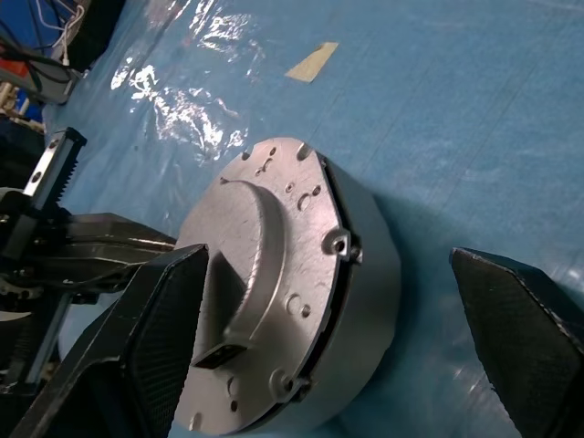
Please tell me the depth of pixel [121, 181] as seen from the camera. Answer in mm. 344 mm
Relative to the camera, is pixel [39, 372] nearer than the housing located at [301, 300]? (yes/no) no
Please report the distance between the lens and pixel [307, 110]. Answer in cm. 18.4 cm
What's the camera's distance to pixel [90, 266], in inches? 5.6 in
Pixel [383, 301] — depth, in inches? 3.7 in
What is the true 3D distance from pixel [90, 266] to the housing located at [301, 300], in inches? 3.9 in
